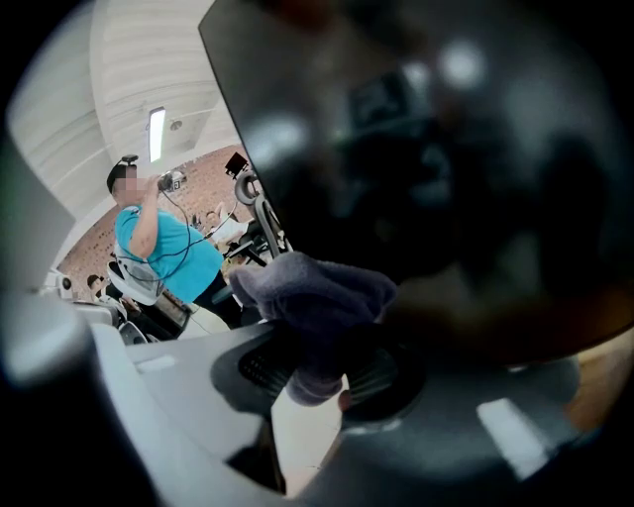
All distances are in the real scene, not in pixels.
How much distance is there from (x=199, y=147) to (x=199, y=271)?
137.72 inches

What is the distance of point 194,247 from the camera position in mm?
719

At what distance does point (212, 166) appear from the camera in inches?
104.59

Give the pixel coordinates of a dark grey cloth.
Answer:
[312, 298]

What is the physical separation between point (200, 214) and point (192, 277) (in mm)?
2667

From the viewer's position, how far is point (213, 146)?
2603 millimetres

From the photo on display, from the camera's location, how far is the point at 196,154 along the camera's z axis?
2.354 m

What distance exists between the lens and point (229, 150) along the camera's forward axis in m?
2.908

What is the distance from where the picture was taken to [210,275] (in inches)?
29.65

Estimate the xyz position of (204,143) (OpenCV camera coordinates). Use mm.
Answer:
(-2606, -2383, 2443)

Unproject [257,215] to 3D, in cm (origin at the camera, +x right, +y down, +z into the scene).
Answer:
(-29.8, -15.6, 67.0)

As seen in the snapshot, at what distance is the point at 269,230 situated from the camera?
0.735 meters

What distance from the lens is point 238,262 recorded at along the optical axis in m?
2.962
